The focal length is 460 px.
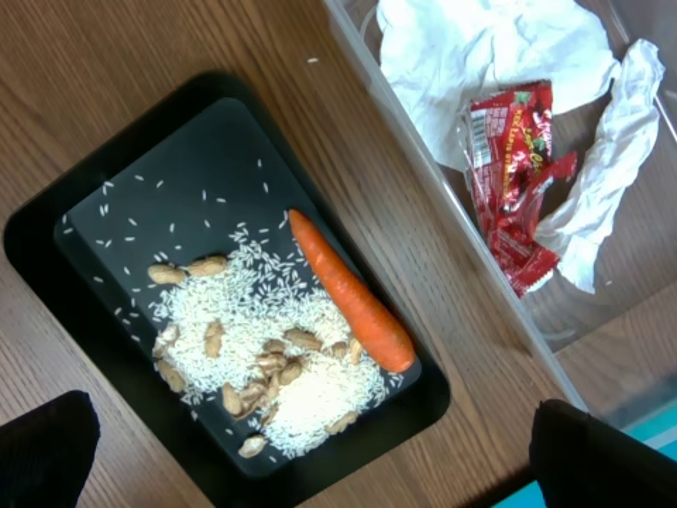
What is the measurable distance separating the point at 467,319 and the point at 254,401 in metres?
0.171

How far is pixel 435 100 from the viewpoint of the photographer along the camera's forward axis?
0.995ft

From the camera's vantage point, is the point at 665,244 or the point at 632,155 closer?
the point at 632,155

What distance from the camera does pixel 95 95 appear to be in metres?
0.297

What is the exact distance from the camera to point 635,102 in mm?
305

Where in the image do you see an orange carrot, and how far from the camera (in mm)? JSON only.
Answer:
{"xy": [350, 289], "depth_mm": 315}

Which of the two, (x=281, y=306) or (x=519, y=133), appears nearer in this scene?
(x=519, y=133)

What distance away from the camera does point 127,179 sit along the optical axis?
1.018ft

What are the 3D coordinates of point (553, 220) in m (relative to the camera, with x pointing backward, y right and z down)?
(-0.305, 0.140, -0.022)

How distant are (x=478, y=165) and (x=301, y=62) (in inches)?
5.26

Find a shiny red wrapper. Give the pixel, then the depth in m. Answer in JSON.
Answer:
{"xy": [515, 170], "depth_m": 0.300}

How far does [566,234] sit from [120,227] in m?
0.304

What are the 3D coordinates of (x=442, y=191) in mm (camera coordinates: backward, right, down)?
(-306, 68, -41)

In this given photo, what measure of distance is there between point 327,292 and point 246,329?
2.59 inches

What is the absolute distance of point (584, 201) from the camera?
0.304 metres

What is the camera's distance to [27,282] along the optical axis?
289 mm

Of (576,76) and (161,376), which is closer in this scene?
(576,76)

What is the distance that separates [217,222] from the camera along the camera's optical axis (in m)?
0.319

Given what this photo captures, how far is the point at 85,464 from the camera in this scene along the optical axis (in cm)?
9.0
